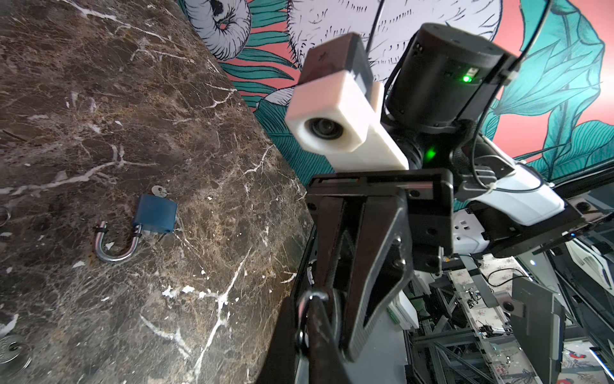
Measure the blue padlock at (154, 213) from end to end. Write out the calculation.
Real size: about 4.2 cm
Edges: (151, 231), (158, 197)
Size in pixels = sqrt((158 - 151)^2 + (231 - 197)^2) = 35 px
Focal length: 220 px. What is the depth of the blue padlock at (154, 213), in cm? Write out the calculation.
Distance from the camera = focal length * real size / size in pixels = 220 * 4.2 / 35 = 26.4 cm
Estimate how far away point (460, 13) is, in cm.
48.1
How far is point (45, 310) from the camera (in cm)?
18.1
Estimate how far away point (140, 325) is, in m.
0.225
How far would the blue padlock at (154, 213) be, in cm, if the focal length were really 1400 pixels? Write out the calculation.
Distance from the camera = focal length * real size / size in pixels = 1400 * 4.2 / 35 = 168.0 cm
